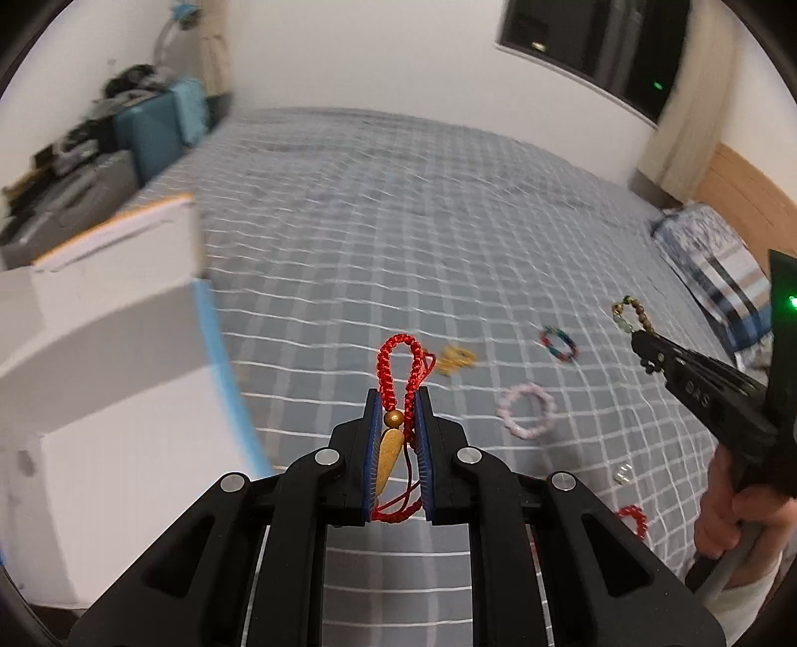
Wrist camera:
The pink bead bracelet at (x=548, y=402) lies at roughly 34cm from the camera.
